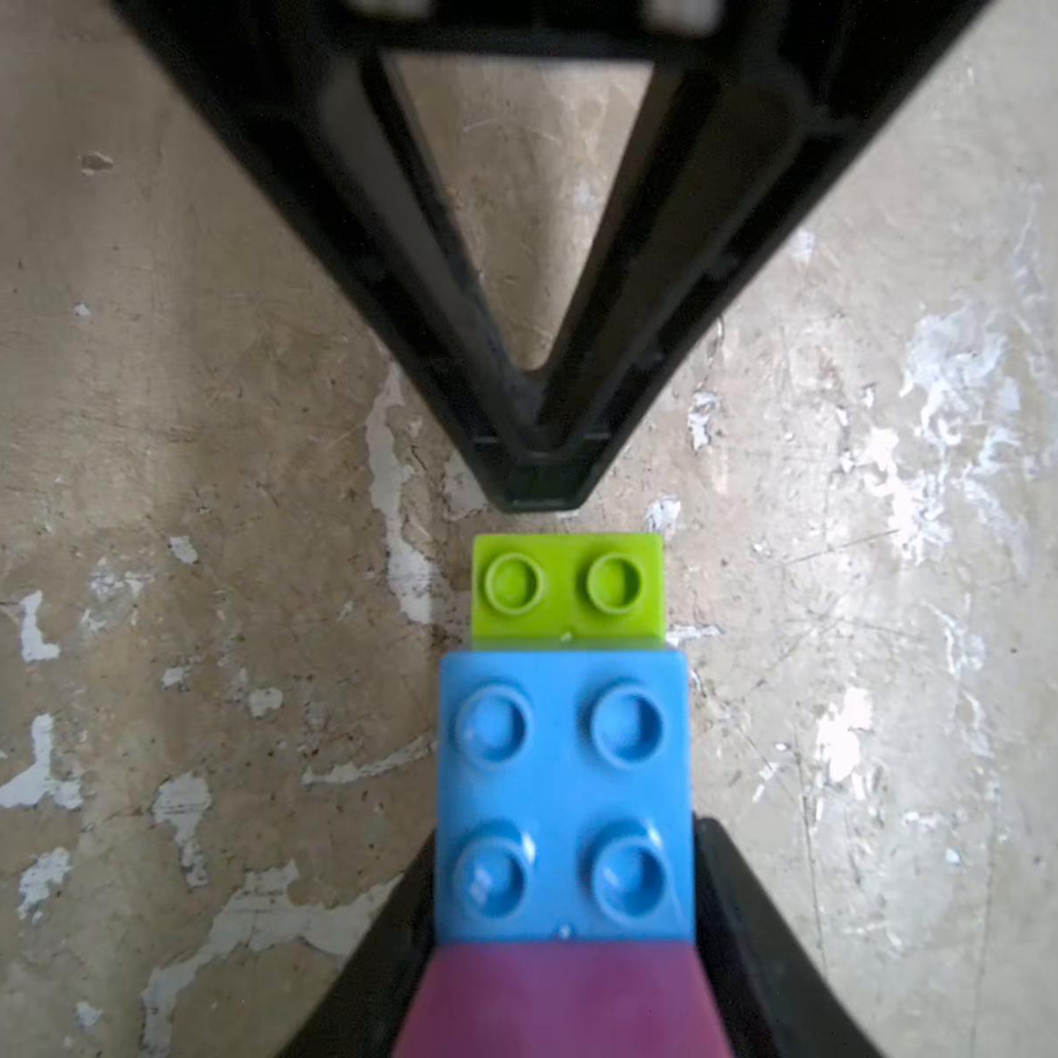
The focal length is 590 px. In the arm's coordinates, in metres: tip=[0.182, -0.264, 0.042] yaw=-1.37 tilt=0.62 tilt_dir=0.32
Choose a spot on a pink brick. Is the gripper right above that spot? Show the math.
Pink brick: at (559, 999)
Where the gripper would land: (583, 854)
Offset right in the image: about 0.001 m
Offset up in the image: about -0.001 m
Image right, in the arm's axes = (cos(yaw), sin(yaw)) = (cos(-1.37), sin(-1.37)) = (0.199, -0.980)
Image up, in the arm's axes = (-sin(yaw), cos(yaw)) = (0.980, 0.199)
Move = offset right * image right + offset up * image up = 0.001 * (0.199, -0.980) + (-0.001) * (0.980, 0.199) = (-0.001, -0.001) m
Target = tip + move = (0.182, -0.264) + (-0.001, -0.001) = (0.181, -0.265) m
Length of the move = sqrt((-0.001)^2 + (-0.001)^2) = 0.001 m
Lined up (within 0.02 m)? 0.001 < 0.02, so yes
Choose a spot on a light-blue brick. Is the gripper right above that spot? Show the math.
Light-blue brick: at (563, 796)
Where the gripper would land: (583, 854)
Offset right in the image: about 0.000 m
Offset up in the image: about 0.015 m
Image right, in the arm's axes = (cos(yaw), sin(yaw)) = (cos(-1.37), sin(-1.37)) = (0.199, -0.980)
Image up, in the arm's axes = (-sin(yaw), cos(yaw)) = (0.980, 0.199)
Move = offset right * image right + offset up * image up = 0.000 * (0.199, -0.980) + 0.015 * (0.980, 0.199) = (0.015, 0.003) m
Target = tip + move = (0.182, -0.264) + (0.015, 0.003) = (0.197, -0.261) m
Length of the move = sqrt(0.015^2 + 0.003^2) = 0.015 m
Lined up (within 0.02 m)? 0.015 < 0.02, so yes
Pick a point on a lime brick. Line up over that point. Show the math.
Lime brick: at (568, 587)
Where the gripper would land: (583, 854)
Offset right in the image: about -0.001 m
Offset up in the image: about 0.040 m
Image right, in the arm's axes = (cos(yaw), sin(yaw)) = (cos(-1.37), sin(-1.37)) = (0.199, -0.980)
Image up, in the arm's axes = (-sin(yaw), cos(yaw)) = (0.980, 0.199)
Move = offset right * image right + offset up * image up = -0.001 * (0.199, -0.980) + 0.040 * (0.980, 0.199) = (0.039, 0.009) m
Target = tip + move = (0.182, -0.264) + (0.039, 0.009) = (0.221, -0.255) m
Length of the move = sqrt(0.039^2 + 0.009^2) = 0.040 m
Already lined up (within 0.02 m)? 0.040 >= 0.02, so no
